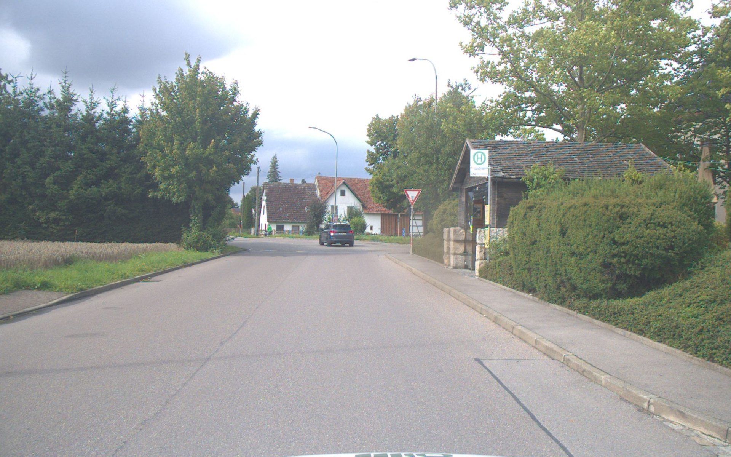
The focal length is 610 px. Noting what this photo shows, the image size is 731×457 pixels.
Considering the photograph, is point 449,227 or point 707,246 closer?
point 707,246

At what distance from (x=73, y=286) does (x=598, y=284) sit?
35.0 feet

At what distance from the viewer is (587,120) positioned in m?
23.4

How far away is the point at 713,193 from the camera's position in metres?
8.79

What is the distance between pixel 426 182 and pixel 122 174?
16837 mm

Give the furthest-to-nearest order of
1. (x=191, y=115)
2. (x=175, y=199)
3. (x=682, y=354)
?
(x=175, y=199), (x=191, y=115), (x=682, y=354)

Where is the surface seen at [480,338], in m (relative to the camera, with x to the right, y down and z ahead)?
(1.47, 1.46, 8.28)

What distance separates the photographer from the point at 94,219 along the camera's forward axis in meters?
33.5

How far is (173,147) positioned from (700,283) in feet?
89.9

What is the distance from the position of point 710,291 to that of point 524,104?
17639 mm

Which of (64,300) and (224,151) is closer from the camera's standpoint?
(64,300)

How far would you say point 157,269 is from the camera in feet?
63.2

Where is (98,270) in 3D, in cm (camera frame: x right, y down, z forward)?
(-706, 114, 1590)

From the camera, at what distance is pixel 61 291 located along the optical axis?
13038mm

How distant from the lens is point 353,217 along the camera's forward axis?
73211 millimetres

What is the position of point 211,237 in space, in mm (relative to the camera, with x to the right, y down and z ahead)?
(-8166, 606, 31318)

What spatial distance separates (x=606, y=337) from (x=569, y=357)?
1.27 m

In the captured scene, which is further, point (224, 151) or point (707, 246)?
point (224, 151)

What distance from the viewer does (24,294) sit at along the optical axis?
482 inches

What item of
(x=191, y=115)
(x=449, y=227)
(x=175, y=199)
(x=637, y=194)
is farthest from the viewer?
(x=175, y=199)

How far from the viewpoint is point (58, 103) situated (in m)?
34.0

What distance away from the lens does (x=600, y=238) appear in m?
8.65

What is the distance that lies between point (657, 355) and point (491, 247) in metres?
9.28
